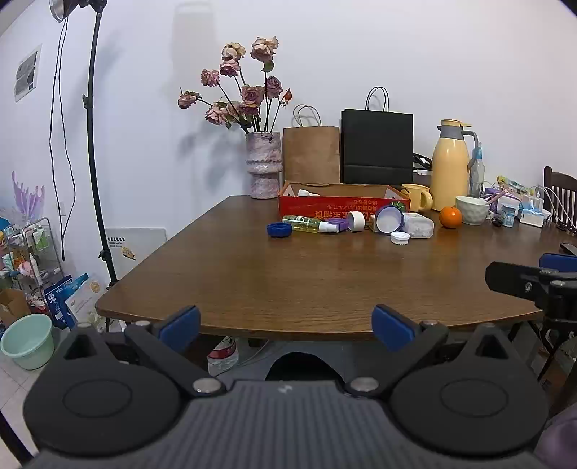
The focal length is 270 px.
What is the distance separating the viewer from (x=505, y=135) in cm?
85.0

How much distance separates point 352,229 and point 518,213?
675 mm

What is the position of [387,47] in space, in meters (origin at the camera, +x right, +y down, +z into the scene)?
(0.398, -0.769, 0.813)

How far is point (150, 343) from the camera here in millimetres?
77

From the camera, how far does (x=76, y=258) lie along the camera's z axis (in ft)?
4.322

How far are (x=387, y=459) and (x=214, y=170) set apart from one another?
3.713ft

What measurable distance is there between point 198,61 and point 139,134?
426 millimetres

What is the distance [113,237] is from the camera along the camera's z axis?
1222 millimetres

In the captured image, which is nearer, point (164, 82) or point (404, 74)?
point (404, 74)

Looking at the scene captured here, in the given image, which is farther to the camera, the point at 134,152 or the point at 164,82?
the point at 134,152

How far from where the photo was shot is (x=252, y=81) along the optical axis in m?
0.924

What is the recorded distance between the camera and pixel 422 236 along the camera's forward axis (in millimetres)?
555

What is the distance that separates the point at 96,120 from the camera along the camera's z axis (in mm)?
1019

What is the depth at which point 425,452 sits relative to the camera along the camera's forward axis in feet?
0.112

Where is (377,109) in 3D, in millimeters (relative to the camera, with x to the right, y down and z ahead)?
(348, -506, 915)

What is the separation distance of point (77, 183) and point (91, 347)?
158.7 centimetres

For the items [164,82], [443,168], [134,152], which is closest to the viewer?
[443,168]

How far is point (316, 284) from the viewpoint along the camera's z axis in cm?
39.1

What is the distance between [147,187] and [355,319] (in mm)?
1145

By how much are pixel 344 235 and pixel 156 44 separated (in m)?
1.178

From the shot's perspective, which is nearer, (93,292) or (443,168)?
(443,168)

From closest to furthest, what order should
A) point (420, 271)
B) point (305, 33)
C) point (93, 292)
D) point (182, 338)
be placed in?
point (182, 338), point (420, 271), point (305, 33), point (93, 292)

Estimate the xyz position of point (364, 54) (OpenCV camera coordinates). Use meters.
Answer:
(0.304, -0.727, 0.839)
